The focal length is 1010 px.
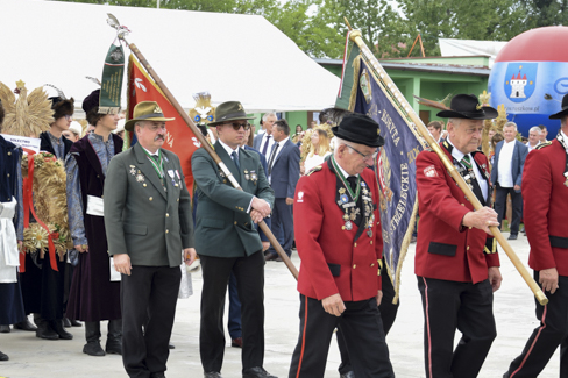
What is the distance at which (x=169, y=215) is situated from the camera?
23.0 feet

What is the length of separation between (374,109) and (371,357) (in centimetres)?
177

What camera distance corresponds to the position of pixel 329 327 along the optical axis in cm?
555

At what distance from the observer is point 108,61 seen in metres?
7.86

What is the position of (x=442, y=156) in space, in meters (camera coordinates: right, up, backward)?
(0.90, 0.18, -5.77)

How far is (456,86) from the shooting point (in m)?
35.7

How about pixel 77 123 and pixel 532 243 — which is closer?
pixel 532 243

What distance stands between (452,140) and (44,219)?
4.65 metres

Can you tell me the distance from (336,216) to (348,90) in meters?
1.51

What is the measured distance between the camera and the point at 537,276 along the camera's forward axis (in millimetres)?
6141

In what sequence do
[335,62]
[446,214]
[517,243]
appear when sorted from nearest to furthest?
[446,214], [517,243], [335,62]

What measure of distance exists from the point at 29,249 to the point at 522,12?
51079mm

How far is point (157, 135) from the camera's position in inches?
279

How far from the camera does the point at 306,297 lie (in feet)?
18.2

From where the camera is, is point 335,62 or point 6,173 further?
point 335,62

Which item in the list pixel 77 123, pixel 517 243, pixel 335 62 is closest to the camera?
pixel 77 123

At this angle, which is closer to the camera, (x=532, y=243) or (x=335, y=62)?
(x=532, y=243)

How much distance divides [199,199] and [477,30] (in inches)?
1901

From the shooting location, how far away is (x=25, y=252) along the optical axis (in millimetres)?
9051

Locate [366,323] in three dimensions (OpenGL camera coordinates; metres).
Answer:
(0.45, -0.73, -5.49)

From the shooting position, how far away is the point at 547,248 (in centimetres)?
601

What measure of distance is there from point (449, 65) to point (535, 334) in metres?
30.0

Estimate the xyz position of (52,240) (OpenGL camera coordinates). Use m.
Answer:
(-2.09, -0.46, -9.16)
